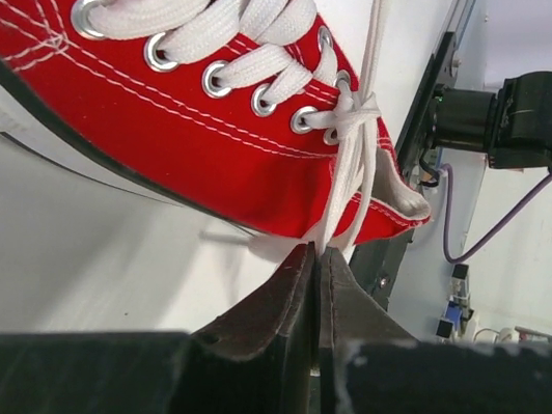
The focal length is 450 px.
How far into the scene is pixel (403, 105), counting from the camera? around 0.391 metres
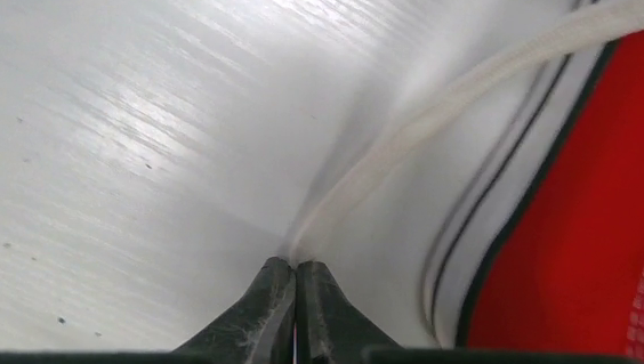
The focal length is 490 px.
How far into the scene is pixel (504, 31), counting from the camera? around 0.141 metres
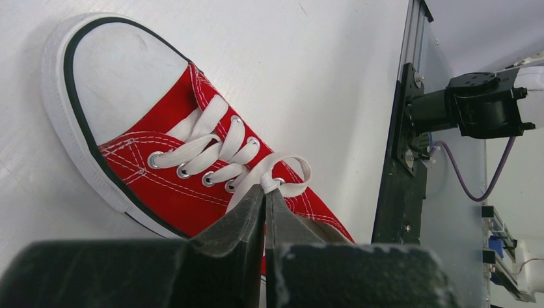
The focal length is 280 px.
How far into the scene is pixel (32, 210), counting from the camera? around 0.137 metres
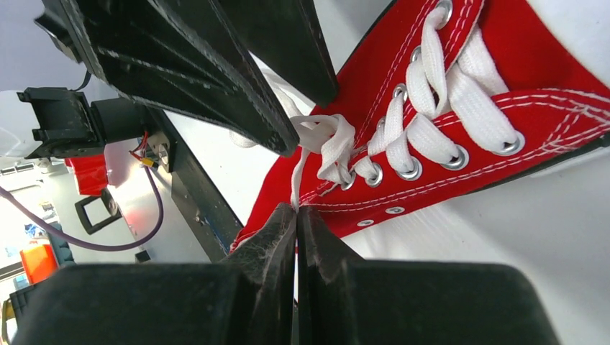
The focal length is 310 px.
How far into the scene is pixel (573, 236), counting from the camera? around 0.125 metres
